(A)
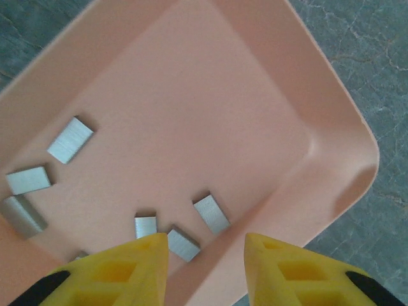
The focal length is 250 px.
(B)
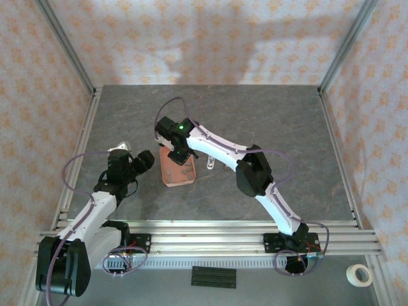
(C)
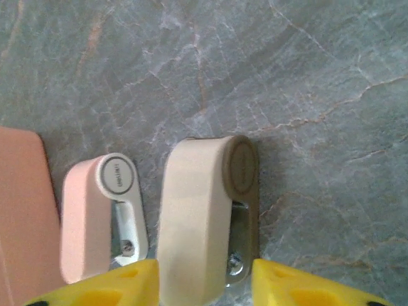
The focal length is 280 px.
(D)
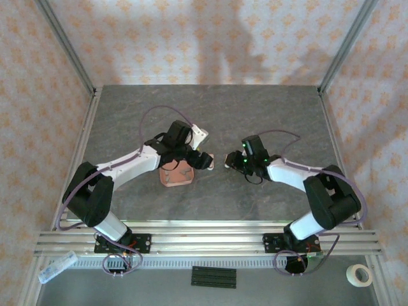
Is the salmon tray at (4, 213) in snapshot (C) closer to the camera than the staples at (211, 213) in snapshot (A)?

no

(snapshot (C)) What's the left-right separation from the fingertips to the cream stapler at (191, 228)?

left: 0.5 centimetres

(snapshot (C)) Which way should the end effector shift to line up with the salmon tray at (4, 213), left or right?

left

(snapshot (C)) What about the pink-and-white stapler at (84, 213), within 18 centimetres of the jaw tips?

yes

